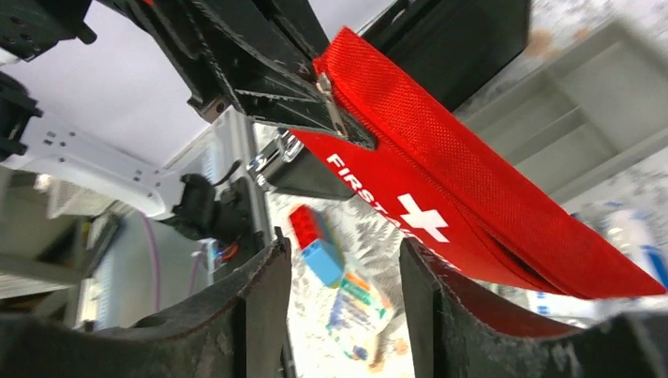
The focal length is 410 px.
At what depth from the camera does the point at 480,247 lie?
19.5 centimetres

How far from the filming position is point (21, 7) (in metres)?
0.235

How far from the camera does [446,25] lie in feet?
1.042

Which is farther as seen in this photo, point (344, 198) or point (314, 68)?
point (344, 198)

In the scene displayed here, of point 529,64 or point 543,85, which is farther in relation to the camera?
point 529,64

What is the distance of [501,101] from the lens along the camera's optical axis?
1.530ft

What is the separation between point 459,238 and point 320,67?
10.8cm

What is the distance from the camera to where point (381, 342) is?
0.468 metres

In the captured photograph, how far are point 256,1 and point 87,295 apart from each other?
3.337 feet

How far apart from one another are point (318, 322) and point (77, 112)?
650mm

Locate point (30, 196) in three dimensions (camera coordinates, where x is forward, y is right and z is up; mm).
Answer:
(2726, -2011, -51)

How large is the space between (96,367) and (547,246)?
0.562 feet

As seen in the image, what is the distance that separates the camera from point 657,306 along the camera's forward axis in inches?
12.38

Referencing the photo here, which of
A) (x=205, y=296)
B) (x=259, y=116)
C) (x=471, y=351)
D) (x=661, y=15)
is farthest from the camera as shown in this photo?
(x=661, y=15)

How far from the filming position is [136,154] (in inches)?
36.72

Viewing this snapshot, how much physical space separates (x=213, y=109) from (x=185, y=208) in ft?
1.298

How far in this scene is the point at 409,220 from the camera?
23.5 centimetres

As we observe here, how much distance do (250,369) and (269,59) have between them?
0.138m

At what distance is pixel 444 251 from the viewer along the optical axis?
23.4 cm

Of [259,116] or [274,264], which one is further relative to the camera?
[259,116]

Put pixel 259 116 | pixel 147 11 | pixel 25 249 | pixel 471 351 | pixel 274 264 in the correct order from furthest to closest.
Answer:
pixel 25 249, pixel 259 116, pixel 147 11, pixel 274 264, pixel 471 351

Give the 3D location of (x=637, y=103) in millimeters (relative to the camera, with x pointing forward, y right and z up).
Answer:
(398, 308, 87)

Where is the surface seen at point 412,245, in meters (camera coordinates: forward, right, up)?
(0.132, 0.026, -0.018)
